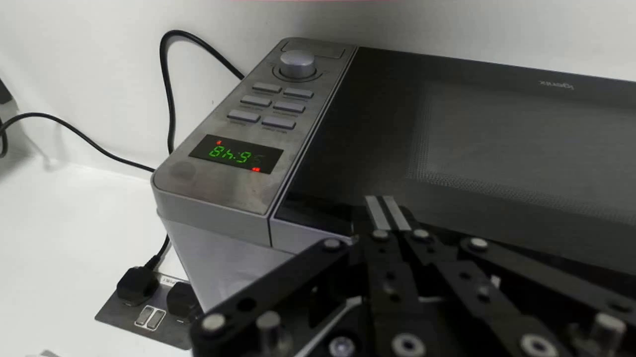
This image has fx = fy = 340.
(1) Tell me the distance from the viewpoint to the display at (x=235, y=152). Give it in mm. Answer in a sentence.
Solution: The distance between the lens and the display at (x=235, y=152) is 216 mm.
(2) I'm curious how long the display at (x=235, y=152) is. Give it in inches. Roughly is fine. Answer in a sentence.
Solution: Based on the photo, the length of the display at (x=235, y=152) is estimated at 2 in.
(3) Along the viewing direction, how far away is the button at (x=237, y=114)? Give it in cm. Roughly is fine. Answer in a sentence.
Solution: Seen from the camera, the button at (x=237, y=114) lies at a depth of 25 cm.
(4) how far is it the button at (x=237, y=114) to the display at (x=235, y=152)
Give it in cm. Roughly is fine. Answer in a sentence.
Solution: The 3D distance between the button at (x=237, y=114) and the display at (x=235, y=152) comes to 4 cm.
